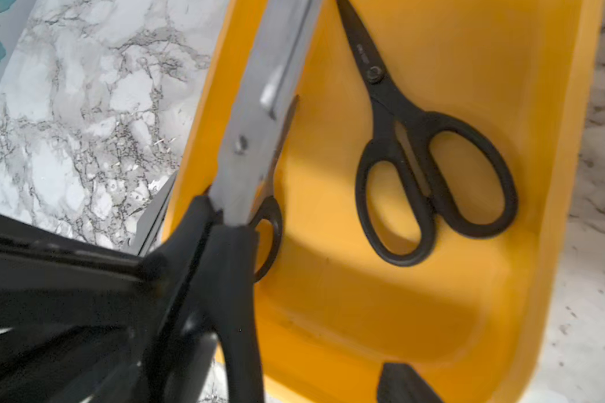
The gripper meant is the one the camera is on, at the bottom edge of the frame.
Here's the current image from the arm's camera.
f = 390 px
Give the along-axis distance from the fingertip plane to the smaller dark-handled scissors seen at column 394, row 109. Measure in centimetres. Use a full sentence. Looking down the gripper's axis, the fingertips are behind the smaller dark-handled scissors seen at column 394, row 109 by 14.4 centimetres.
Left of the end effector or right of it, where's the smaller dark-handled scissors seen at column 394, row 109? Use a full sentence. The side of the gripper that the smaller dark-handled scissors seen at column 394, row 109 is on is the right.
